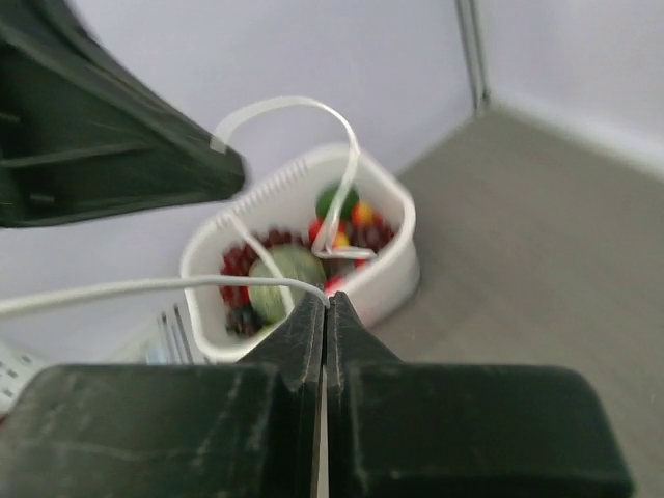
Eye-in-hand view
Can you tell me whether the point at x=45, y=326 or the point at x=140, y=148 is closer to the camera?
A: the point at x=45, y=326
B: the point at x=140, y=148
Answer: B
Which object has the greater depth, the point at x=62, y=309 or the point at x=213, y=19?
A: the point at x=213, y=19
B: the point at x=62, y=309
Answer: B
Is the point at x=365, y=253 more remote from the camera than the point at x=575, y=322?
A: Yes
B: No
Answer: A
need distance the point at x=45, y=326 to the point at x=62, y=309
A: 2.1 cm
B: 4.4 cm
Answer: B
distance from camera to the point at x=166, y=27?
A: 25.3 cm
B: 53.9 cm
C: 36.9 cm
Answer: B
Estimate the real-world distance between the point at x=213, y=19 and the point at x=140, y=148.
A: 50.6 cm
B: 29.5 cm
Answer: A
